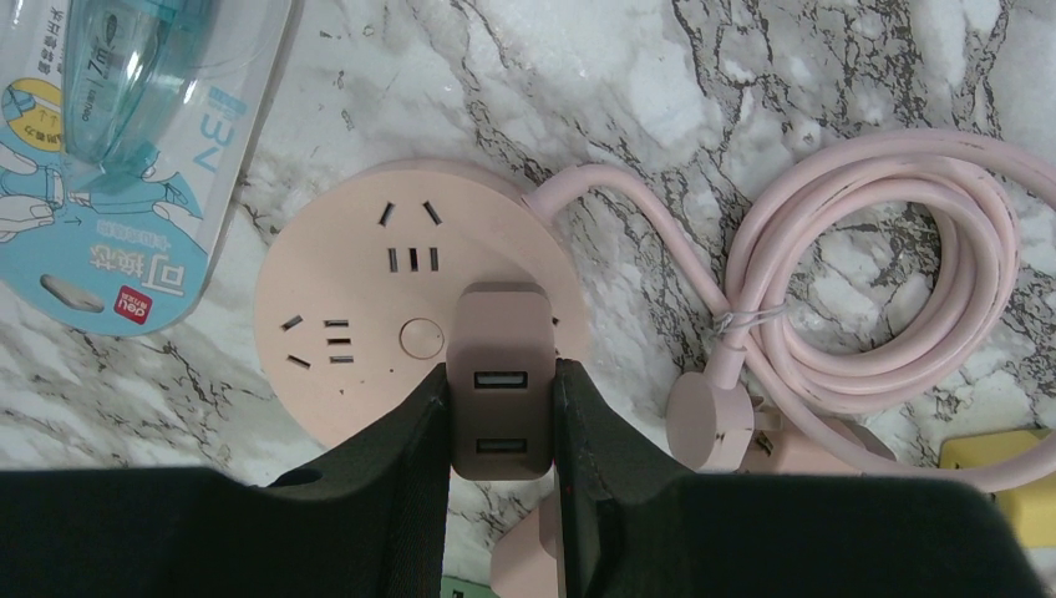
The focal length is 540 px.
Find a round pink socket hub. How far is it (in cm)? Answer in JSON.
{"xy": [363, 312], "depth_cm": 17.2}
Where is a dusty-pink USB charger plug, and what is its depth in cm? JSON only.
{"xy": [502, 375], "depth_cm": 12.9}
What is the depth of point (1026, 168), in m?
0.17
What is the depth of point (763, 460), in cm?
20.6
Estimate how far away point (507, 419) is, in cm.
12.9
